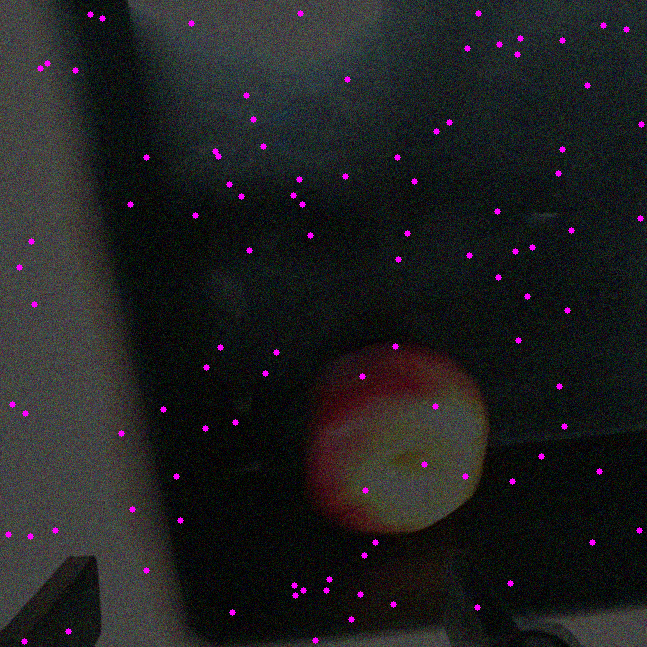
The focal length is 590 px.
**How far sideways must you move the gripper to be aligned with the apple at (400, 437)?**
1.7 inches to the right, more or less.

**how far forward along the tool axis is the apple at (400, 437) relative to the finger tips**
Approximately 2.1 inches.

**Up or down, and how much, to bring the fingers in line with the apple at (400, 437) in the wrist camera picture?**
Approximately 0.9 inches up.

